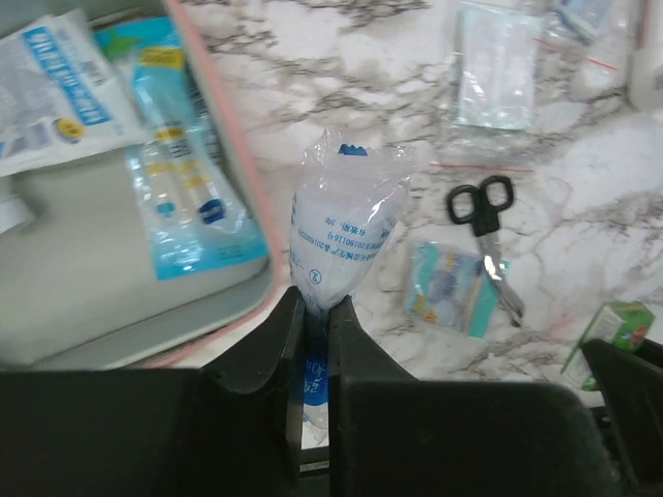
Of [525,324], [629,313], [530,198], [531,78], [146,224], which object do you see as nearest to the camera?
[629,313]

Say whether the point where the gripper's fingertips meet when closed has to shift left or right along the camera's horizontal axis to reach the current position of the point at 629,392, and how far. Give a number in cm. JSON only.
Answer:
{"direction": "right", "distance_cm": 17.5}

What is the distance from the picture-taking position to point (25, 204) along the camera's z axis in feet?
0.92

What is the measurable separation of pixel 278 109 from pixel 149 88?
3.73 inches

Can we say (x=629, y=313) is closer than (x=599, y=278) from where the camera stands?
Yes

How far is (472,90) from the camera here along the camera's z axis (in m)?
0.32

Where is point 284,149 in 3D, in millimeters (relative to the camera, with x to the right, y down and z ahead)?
(-39, -82, 319)

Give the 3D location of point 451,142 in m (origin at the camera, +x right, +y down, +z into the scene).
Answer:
(0.097, -0.093, 0.337)

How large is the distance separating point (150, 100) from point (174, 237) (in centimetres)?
10.0

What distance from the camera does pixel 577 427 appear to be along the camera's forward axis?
0.03m

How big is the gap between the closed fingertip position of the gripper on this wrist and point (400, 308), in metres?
0.23

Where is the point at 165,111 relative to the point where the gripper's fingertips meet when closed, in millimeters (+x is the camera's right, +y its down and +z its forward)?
(-102, -110, 109)

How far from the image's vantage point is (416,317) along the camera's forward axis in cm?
35.1

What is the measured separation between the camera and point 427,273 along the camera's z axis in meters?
0.34

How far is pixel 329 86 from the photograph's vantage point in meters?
0.32

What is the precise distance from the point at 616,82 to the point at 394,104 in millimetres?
201

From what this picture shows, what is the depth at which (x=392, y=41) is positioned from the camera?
1.032ft

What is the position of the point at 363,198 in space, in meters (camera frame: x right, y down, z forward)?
(0.009, -0.016, 0.121)

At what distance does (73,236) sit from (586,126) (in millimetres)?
433

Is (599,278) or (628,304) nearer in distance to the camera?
(628,304)

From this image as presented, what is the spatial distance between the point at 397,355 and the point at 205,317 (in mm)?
175

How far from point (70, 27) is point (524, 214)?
0.37 m

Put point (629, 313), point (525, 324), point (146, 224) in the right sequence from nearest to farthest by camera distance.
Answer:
point (629, 313), point (146, 224), point (525, 324)

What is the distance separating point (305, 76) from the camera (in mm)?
310

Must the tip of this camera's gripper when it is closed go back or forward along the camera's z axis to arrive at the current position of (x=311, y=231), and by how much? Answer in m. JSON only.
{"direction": "back", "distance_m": 0.028}

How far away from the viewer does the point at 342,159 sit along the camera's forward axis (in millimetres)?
127

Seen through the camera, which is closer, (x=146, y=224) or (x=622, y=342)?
(x=622, y=342)
